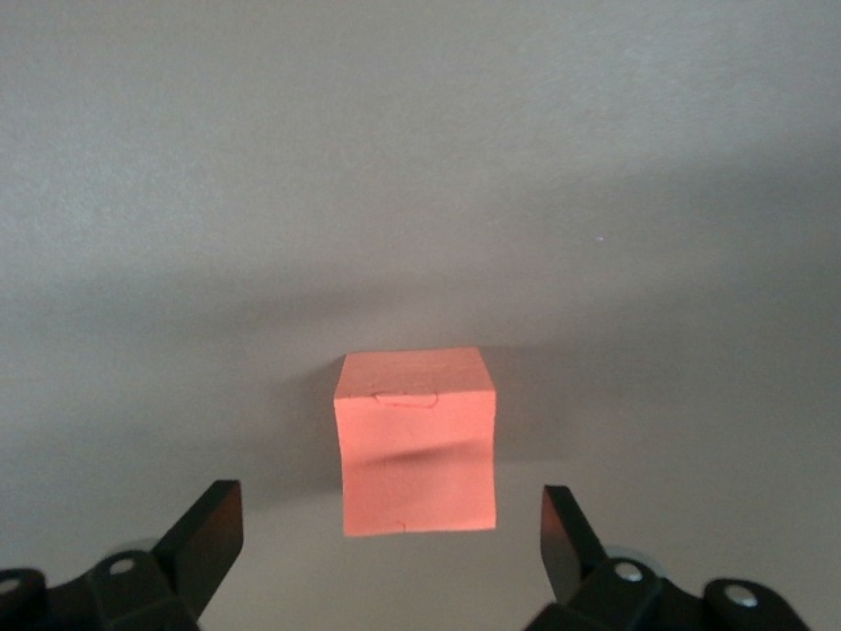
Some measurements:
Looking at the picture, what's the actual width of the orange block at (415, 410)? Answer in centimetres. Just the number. 6
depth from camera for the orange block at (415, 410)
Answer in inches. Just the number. 7
